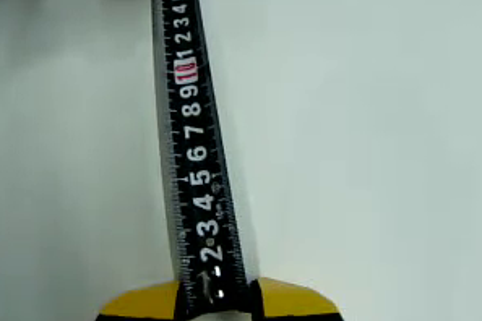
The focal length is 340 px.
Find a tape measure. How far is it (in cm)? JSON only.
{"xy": [203, 226], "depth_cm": 12.2}
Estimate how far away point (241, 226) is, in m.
0.139
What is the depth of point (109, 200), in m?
0.144
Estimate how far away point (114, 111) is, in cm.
16.3
